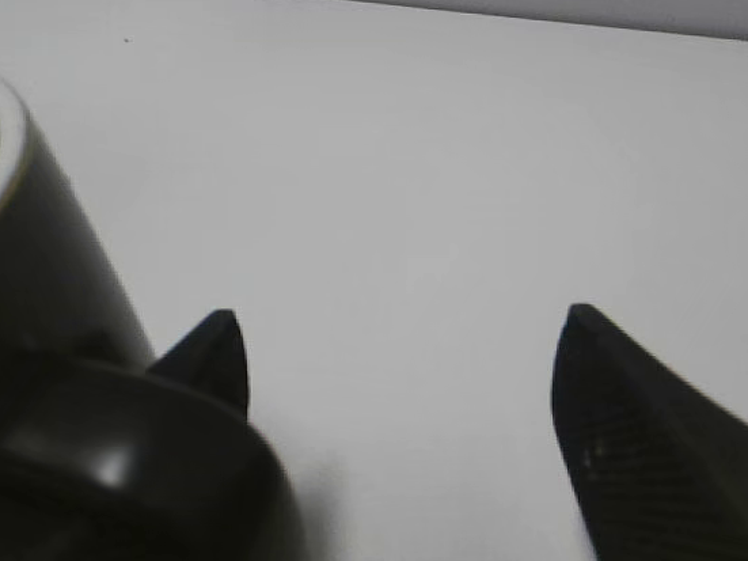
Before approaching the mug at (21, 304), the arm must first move 4.2 centimeters left and 3.5 centimeters up.
